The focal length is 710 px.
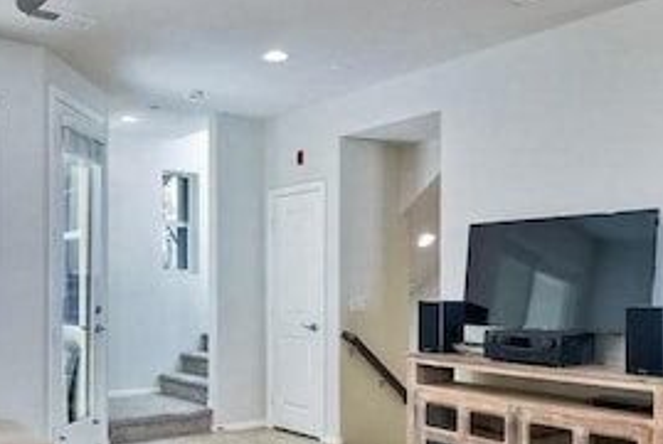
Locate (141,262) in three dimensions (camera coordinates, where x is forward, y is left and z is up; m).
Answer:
(7.11, 1.96, -0.42)

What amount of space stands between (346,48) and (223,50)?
79cm

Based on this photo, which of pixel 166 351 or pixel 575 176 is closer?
pixel 575 176

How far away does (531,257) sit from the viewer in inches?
173

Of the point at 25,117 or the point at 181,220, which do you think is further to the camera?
the point at 181,220

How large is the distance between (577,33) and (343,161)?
211 cm

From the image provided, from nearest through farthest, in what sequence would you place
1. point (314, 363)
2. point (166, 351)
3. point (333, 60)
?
point (333, 60), point (314, 363), point (166, 351)

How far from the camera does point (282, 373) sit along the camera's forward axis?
6277mm

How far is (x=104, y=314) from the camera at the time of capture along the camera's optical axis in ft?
17.3

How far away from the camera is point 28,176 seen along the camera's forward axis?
4.35 meters

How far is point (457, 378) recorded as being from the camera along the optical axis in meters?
4.72

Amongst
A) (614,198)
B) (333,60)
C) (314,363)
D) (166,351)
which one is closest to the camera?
(614,198)

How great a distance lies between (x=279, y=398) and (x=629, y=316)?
3363mm

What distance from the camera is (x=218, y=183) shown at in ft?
20.7

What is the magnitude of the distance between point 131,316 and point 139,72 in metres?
2.82

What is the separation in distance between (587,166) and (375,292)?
2315 millimetres

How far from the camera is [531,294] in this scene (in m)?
4.32

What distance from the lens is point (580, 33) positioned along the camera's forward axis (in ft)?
14.5

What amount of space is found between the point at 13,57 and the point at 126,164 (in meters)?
2.85

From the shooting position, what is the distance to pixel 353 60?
5033mm

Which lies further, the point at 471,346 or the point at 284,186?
the point at 284,186

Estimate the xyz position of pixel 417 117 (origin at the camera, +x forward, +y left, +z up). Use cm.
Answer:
(540, -58, 74)

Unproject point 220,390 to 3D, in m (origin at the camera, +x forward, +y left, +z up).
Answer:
(6.09, 0.99, -1.49)
